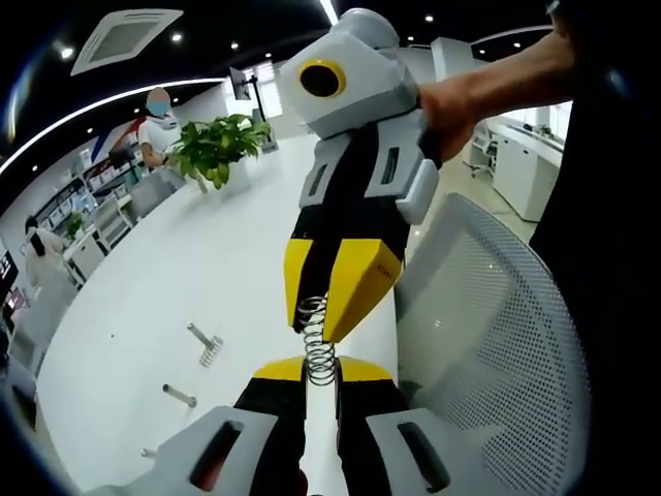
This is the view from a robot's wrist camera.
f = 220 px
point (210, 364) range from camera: 0.258 m.
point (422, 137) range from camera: 0.091 m.
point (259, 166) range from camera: 1.025 m.
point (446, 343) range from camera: 0.222 m.
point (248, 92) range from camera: 1.651 m.
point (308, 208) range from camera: 0.127 m.
